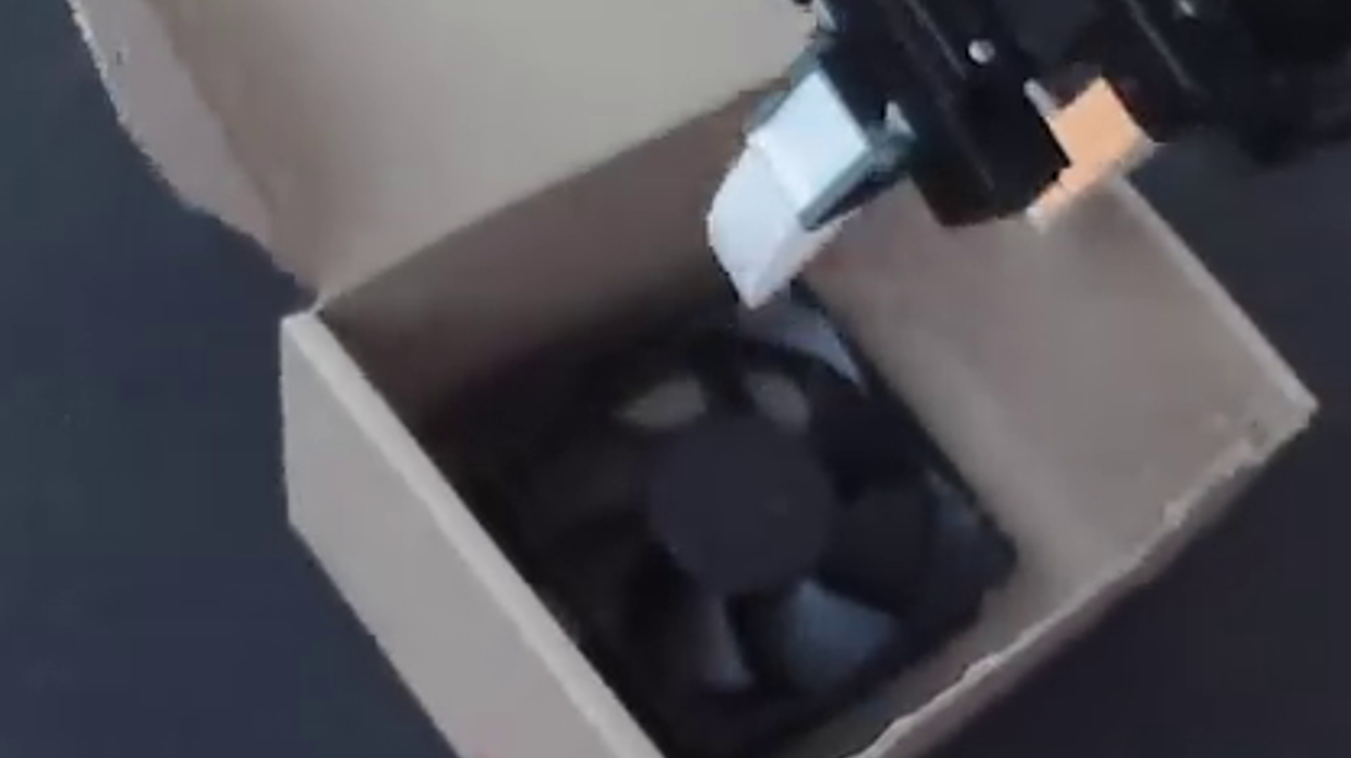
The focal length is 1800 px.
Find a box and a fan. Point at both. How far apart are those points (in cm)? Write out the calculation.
Box: at (438, 21), depth ≈ 33.3 cm
Fan: at (740, 523), depth ≈ 36.9 cm
Difference across the image ≈ 11.4 cm
Depth difference = 36.9 - 33.3 = 3.6 cm
Total distance = sqrt(difference across the image^2 + depth difference^2) = sqrt(11.4^2 + 3.6^2) = 12.0 cm
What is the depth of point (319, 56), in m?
0.325
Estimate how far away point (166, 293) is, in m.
0.421
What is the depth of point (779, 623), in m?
0.368
